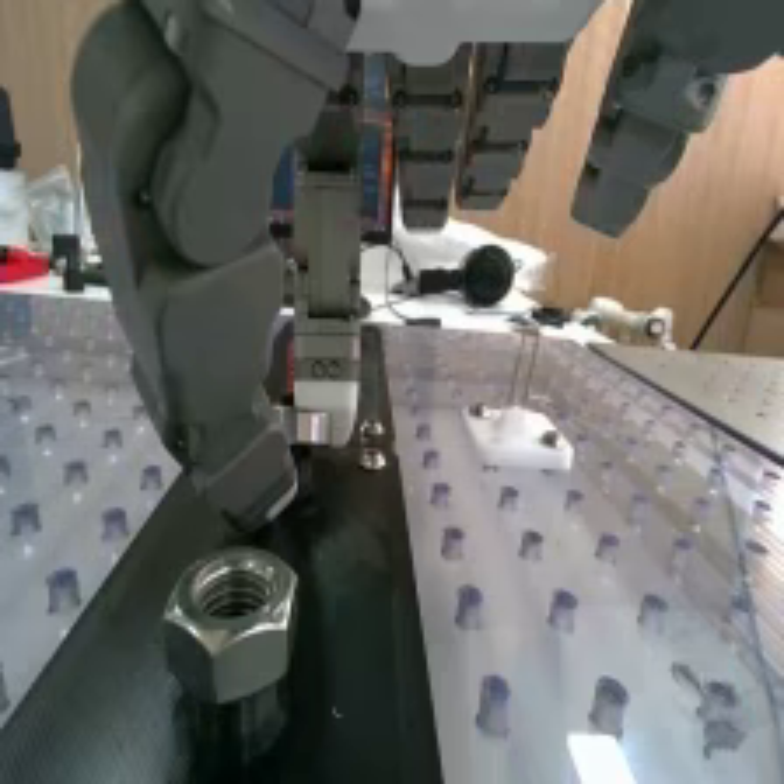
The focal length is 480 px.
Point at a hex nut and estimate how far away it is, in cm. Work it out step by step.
Location: (250, 635)
Opposite edges: (166, 626), (292, 626)
Span in pixels = 292 − 166 = 126 px
True span ≈ 1.8 cm
Depth = focal length × true span / span in pixels = 480 × 1.8 / 126 = 6.9 cm
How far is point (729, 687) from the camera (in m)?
0.10
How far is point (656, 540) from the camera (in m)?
0.15
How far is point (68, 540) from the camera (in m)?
0.13
